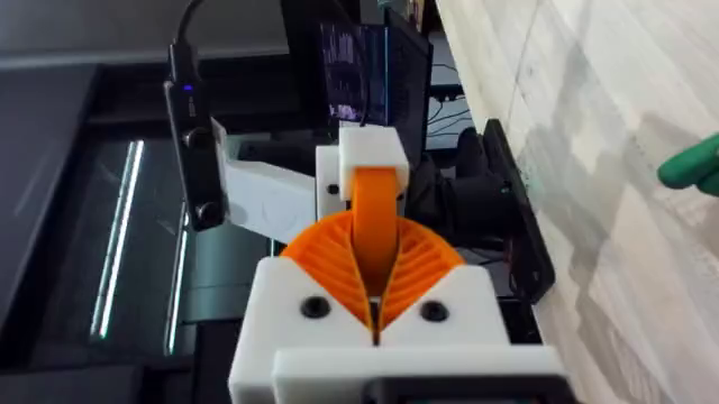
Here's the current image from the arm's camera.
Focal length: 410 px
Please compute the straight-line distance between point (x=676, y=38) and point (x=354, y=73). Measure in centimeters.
100.8 centimeters
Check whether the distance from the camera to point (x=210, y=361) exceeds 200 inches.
no
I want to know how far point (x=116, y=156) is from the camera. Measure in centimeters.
312.5 centimeters
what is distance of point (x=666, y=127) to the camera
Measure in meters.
0.218 meters
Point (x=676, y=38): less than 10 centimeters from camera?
no
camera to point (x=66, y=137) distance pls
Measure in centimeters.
294.7 centimeters
